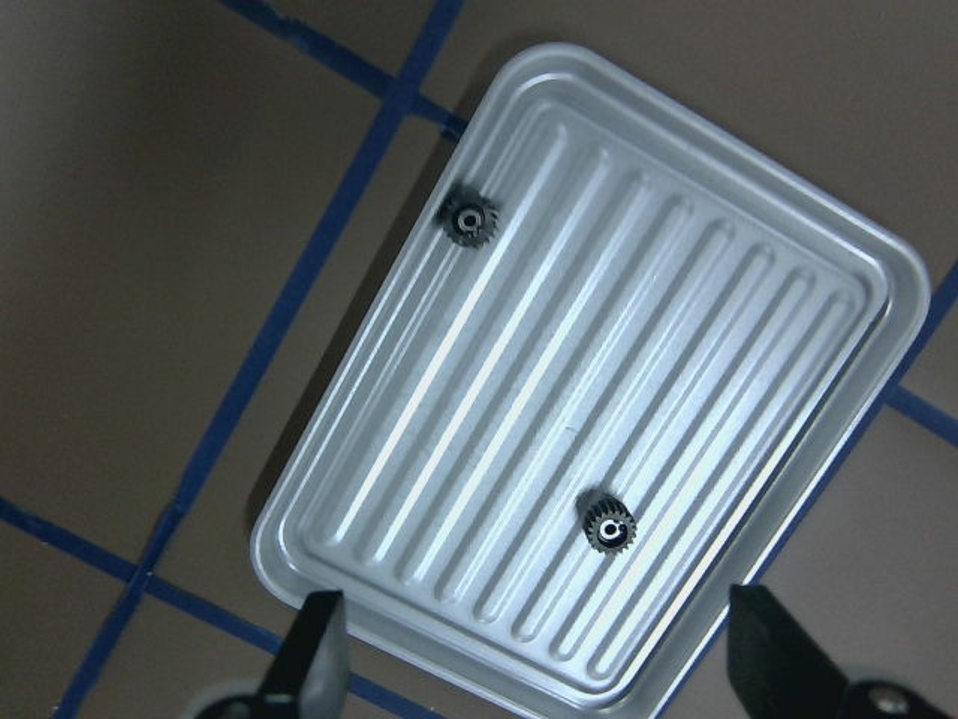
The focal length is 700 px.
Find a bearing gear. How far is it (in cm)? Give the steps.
Position in the image: (609, 523)
Edges: (589, 507), (626, 544)
Size in pixels = sqrt((626 - 589)^2 + (544 - 507)^2) = 52 px
Physical size ≈ 2.3 cm
Depth = focal length * physical size / size in pixels = 700 * 2.3 / 52 = 31.0 cm
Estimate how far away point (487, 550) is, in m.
0.311
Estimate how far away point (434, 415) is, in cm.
29.9
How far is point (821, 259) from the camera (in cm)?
28.6
